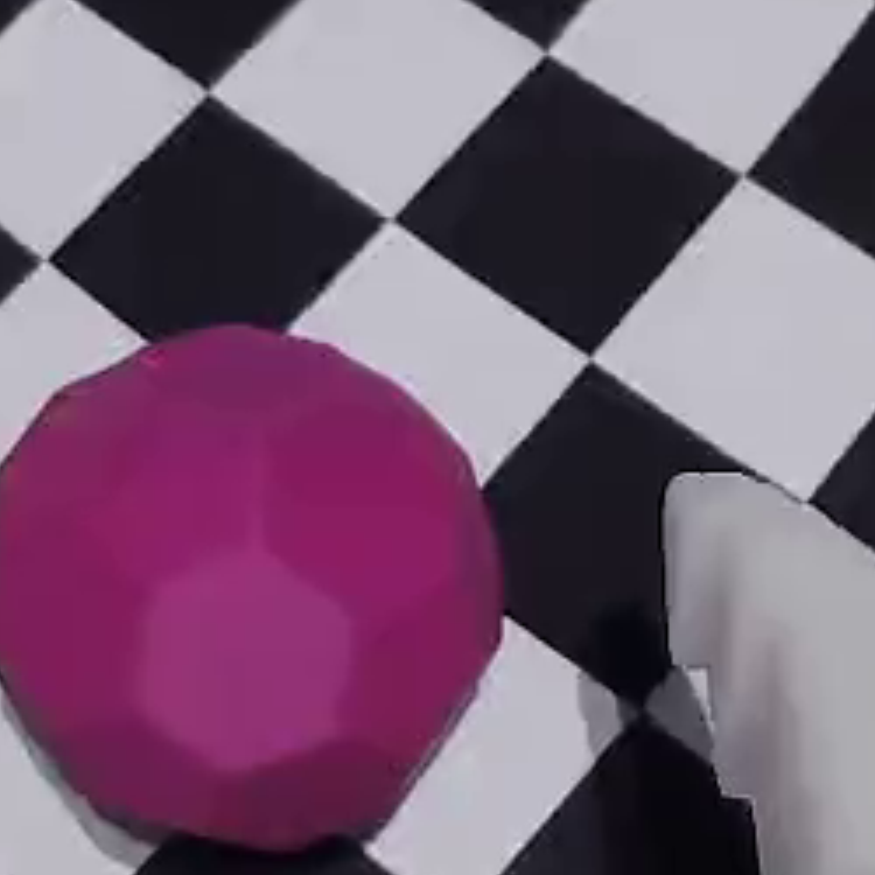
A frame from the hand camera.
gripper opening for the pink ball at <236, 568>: 32 mm.
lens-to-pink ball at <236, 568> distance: 107 mm.
